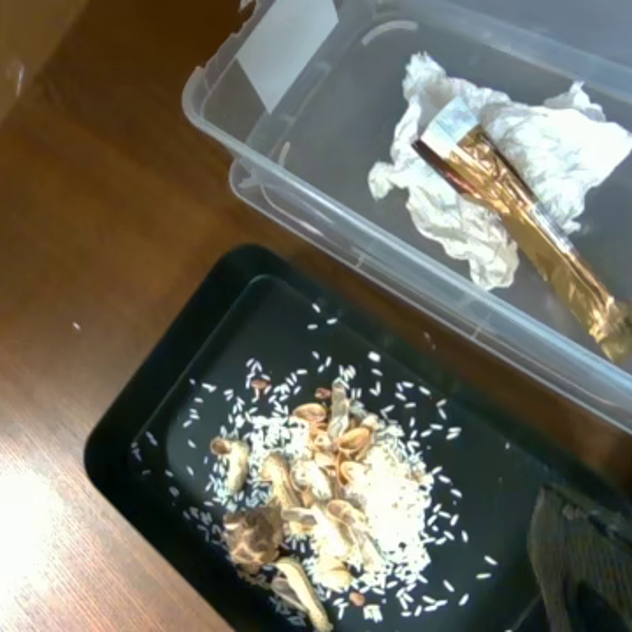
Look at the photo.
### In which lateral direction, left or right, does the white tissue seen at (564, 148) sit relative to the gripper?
right

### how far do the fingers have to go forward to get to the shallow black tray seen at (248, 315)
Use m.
0.288 m

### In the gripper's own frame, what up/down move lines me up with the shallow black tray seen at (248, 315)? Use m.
0.102 m down

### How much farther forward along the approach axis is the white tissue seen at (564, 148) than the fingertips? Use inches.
10.3 in

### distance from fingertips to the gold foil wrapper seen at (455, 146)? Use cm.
29.1 cm

